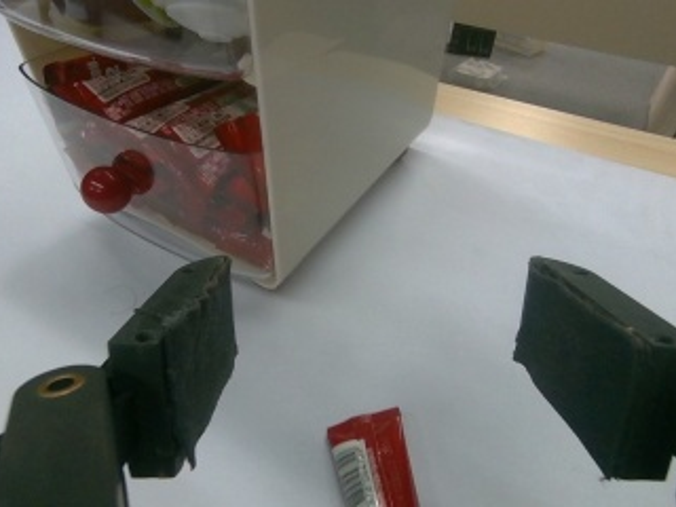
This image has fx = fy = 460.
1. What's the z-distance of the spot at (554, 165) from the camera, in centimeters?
28.6
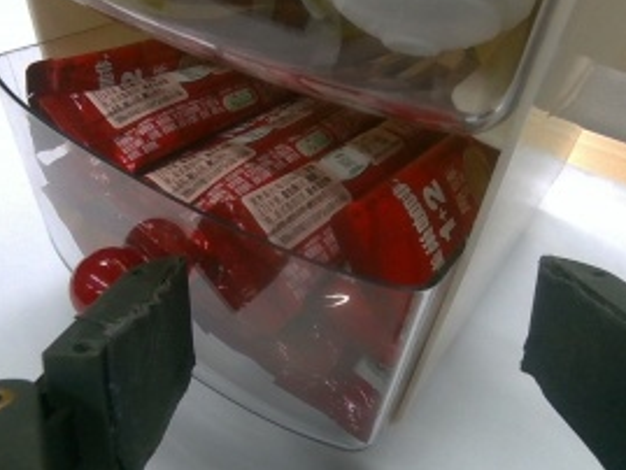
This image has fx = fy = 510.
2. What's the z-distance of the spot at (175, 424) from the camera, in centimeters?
14.5
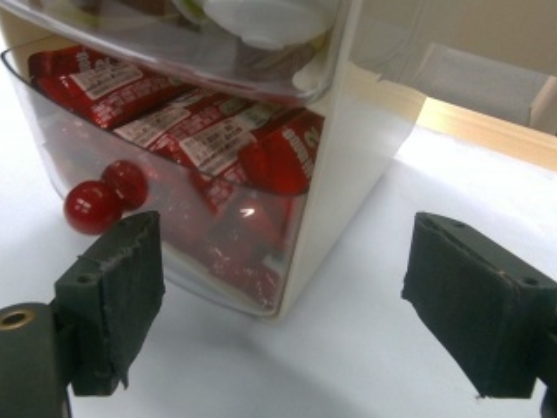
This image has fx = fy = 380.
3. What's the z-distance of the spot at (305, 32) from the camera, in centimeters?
7.9
